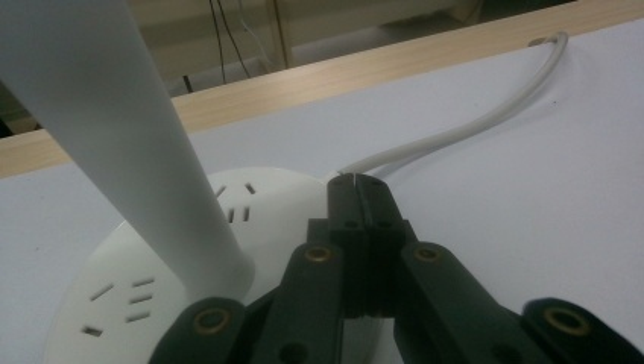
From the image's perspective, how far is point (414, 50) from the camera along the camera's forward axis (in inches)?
12.74

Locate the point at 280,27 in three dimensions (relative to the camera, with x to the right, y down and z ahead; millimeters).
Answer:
(-163, -598, 1272)

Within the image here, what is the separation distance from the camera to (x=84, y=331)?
0.10 m

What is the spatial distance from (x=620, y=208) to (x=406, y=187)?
9.7 cm

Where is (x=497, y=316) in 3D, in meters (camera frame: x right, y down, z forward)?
(0.028, 0.021, 0.052)

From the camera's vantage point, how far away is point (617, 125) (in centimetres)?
19.2

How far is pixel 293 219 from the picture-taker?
0.424 feet

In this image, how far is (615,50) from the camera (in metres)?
0.25

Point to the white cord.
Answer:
[473, 125]

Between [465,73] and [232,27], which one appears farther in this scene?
[232,27]

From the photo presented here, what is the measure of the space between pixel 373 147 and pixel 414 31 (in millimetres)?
1606

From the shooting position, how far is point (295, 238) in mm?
123

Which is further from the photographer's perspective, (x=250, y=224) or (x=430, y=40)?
(x=430, y=40)

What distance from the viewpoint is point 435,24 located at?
5.257 feet

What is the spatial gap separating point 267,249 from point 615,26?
0.35m

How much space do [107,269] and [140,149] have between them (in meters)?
0.08

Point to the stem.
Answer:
[114, 114]

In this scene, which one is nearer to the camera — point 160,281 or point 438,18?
point 160,281

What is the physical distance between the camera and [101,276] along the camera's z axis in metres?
0.12
